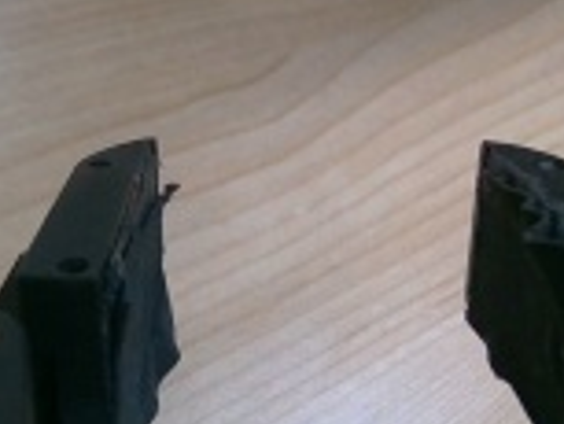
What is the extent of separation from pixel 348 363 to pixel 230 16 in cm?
8.5

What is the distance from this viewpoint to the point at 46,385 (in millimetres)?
76

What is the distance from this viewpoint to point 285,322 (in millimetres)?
183

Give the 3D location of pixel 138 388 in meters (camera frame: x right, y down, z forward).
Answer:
(-0.016, 0.019, 0.088)

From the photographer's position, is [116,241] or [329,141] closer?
[116,241]

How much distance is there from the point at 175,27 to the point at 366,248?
0.069m

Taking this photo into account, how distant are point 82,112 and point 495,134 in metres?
0.112

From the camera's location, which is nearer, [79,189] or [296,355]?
[79,189]

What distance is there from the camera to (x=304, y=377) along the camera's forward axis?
18.5 centimetres

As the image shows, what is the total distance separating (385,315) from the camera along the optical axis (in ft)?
0.644

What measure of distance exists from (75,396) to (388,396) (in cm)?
13.1

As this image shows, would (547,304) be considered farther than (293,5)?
No

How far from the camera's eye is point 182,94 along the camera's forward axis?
0.561 feet

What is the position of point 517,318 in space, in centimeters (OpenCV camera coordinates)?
(2.7, 1.2, 9.3)

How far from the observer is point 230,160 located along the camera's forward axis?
17.6 centimetres

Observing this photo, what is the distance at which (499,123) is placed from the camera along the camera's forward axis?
0.216m

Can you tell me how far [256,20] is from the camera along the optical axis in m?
0.180

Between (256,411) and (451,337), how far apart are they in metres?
0.057

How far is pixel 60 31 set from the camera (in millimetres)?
158

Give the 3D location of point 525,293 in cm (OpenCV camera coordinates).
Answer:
(2.7, 0.9, 9.1)

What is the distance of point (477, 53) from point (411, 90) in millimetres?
25
